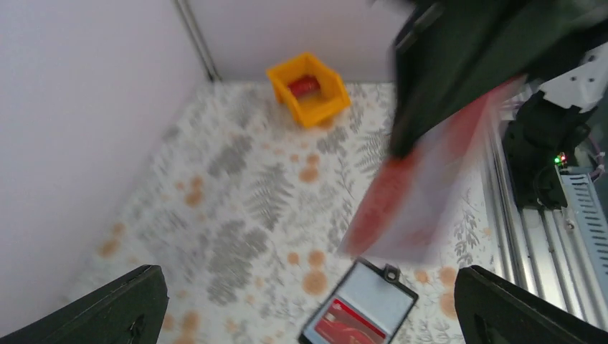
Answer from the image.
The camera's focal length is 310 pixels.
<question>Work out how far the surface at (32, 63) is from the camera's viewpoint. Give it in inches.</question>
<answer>Roughly 18.5 inches.</answer>
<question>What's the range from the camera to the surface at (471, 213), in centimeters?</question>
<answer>Roughly 51.7 centimeters.</answer>
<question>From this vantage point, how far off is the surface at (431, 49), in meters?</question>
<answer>Roughly 0.120 meters.</answer>
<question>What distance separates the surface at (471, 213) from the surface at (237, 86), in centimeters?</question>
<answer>Roughly 64.6 centimeters.</answer>
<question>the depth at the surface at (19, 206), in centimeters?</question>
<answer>Roughly 46.9 centimeters.</answer>
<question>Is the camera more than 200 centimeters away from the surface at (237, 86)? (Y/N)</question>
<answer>N.</answer>
